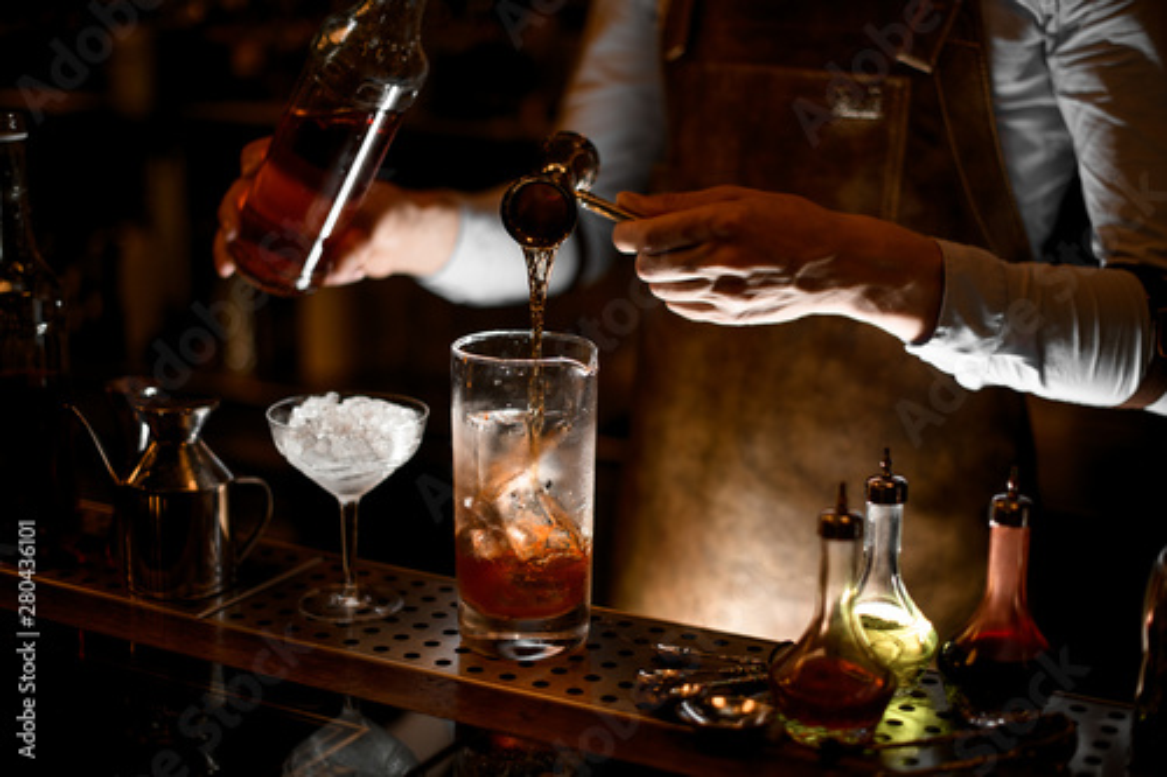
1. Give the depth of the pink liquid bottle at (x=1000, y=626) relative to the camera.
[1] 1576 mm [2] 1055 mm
[2] 1055 mm
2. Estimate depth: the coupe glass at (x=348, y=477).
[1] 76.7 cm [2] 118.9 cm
[2] 118.9 cm
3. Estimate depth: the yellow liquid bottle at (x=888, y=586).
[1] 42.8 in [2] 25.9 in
[1] 42.8 in
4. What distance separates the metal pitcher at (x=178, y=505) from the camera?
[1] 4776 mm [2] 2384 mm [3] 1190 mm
[3] 1190 mm
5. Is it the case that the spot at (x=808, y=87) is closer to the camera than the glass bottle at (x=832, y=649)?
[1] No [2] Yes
[1] No
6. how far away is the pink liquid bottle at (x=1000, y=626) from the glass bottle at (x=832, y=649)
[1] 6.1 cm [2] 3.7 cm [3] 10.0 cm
[3] 10.0 cm
